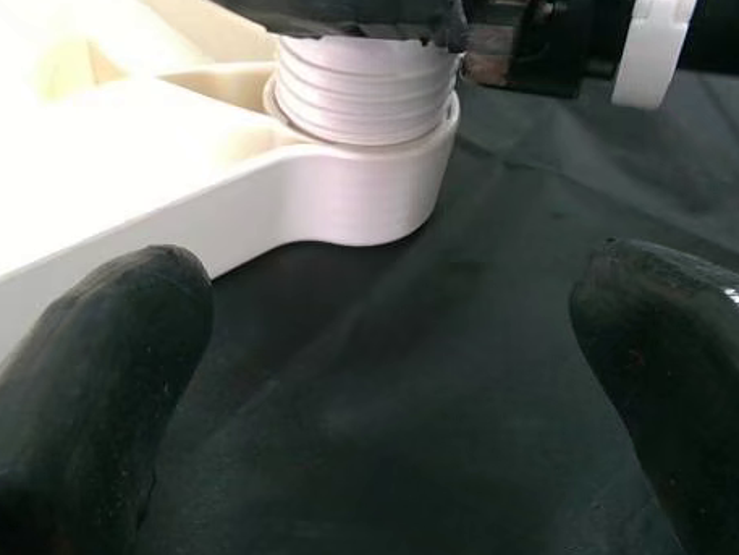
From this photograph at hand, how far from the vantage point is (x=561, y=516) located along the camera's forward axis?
163mm

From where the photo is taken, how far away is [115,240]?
0.467ft

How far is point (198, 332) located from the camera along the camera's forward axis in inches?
3.75

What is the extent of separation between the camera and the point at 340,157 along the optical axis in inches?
6.82

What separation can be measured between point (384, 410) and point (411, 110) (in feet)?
0.25

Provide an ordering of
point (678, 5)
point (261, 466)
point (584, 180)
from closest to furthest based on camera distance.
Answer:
point (678, 5) → point (261, 466) → point (584, 180)

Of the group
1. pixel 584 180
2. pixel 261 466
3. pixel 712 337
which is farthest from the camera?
pixel 584 180

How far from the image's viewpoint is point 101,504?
6.7 centimetres

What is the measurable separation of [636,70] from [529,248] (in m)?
0.10

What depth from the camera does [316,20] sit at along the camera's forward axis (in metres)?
0.12

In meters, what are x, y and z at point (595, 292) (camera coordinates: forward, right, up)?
(0.097, 0.032, -0.002)

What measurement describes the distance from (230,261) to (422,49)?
0.08 meters

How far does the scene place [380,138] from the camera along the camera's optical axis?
0.17m

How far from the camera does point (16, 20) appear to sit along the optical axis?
227mm

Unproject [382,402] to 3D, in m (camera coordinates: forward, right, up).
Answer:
(0.173, 0.003, -0.032)

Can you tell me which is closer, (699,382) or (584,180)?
(699,382)

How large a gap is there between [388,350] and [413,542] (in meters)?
0.05

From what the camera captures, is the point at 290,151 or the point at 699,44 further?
the point at 290,151

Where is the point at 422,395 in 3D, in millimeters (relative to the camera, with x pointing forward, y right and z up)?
(176, 14, -31)

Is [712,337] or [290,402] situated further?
[290,402]

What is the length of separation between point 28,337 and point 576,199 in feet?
0.68

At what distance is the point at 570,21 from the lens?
0.381 ft
